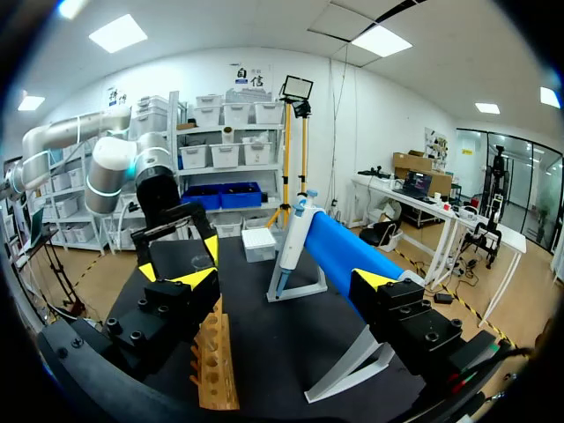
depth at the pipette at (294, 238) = 0.30 metres.
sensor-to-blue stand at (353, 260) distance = 0.19 metres.
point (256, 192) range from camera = 1.86 metres.
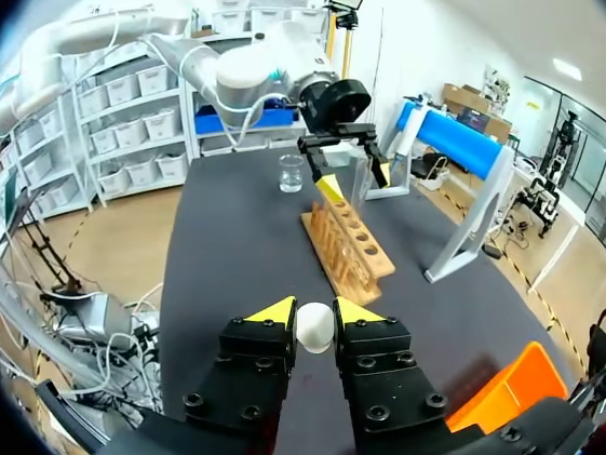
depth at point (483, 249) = 1.46 metres.
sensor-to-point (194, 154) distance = 1.79 metres.
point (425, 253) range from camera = 0.43 metres.
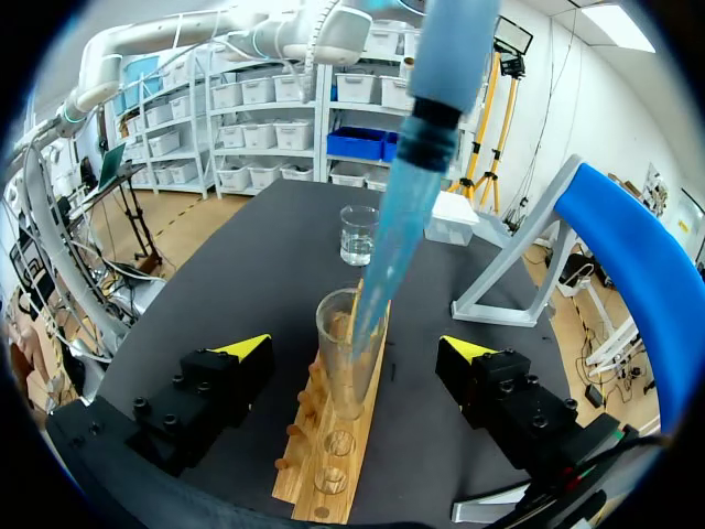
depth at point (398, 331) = 0.30 metres.
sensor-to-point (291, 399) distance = 0.21 metres.
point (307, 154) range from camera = 1.73 metres.
